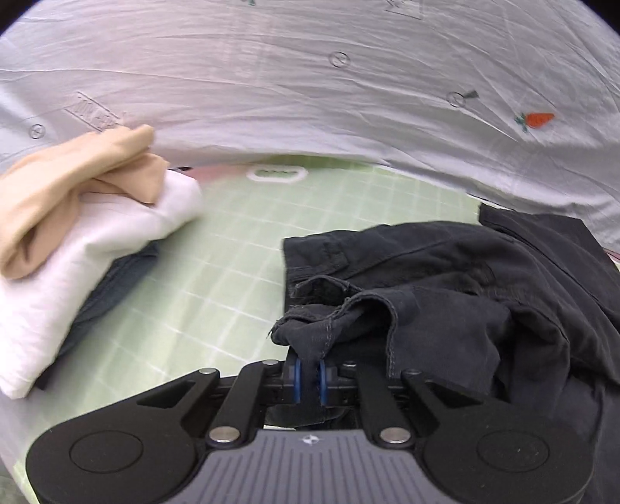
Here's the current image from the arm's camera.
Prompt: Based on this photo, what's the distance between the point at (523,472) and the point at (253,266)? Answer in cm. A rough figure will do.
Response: 32 cm

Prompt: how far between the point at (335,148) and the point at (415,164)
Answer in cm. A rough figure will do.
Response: 14 cm

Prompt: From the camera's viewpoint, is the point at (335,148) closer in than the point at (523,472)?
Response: nope

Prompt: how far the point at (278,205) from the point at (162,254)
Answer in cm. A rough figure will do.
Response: 18 cm

